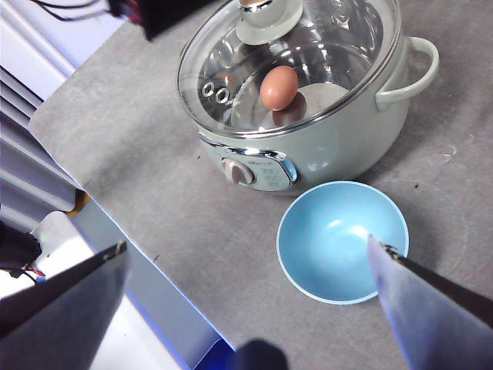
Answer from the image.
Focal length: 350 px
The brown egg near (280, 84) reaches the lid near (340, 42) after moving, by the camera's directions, 7 centimetres to the right, 5 centimetres up and 1 centimetre forward.
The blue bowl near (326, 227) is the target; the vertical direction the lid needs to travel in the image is down.
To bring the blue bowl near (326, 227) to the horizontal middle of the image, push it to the left.
